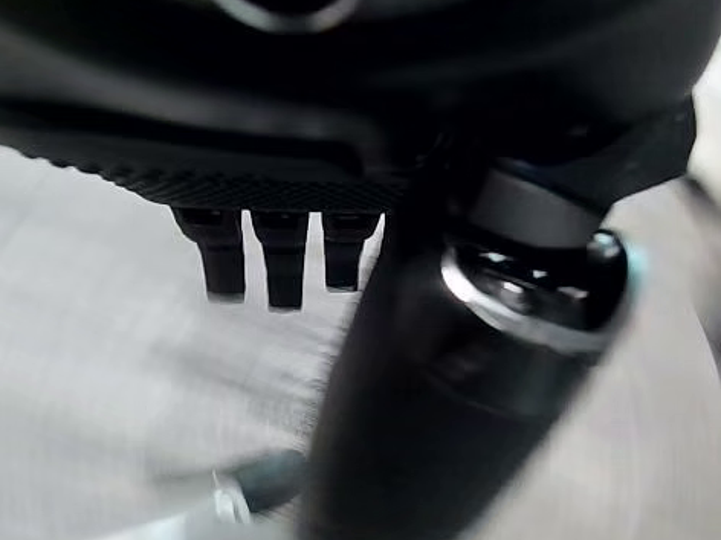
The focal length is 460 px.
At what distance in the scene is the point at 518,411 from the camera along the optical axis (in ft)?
0.204

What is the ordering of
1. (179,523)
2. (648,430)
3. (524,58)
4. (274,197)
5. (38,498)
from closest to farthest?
1. (524,58)
2. (274,197)
3. (179,523)
4. (38,498)
5. (648,430)

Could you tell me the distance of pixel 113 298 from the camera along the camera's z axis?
530 millimetres

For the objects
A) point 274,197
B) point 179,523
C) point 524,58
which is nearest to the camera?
point 524,58

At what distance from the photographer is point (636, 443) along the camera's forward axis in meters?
0.608

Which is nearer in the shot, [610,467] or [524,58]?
[524,58]

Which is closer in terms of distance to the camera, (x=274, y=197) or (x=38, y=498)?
(x=274, y=197)

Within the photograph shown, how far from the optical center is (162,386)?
0.510 meters

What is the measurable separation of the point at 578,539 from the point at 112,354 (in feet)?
1.915

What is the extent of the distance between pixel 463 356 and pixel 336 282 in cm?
10.6

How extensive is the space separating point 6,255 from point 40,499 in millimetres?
271

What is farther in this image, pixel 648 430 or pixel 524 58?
pixel 648 430

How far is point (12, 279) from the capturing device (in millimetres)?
506

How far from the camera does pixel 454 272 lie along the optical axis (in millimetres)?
62

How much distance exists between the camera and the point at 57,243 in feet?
1.751

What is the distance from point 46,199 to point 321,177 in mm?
612

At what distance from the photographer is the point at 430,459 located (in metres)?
0.071

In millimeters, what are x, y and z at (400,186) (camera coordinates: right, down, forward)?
(6, -12, 71)

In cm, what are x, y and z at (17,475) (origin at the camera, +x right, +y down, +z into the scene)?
(-34.6, 20.7, 44.2)

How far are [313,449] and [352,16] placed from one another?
0.237ft

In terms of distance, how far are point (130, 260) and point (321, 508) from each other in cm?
53.8

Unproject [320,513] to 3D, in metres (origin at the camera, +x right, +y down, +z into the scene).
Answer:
(-0.008, 0.049, 0.090)

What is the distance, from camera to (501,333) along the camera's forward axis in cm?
5.8
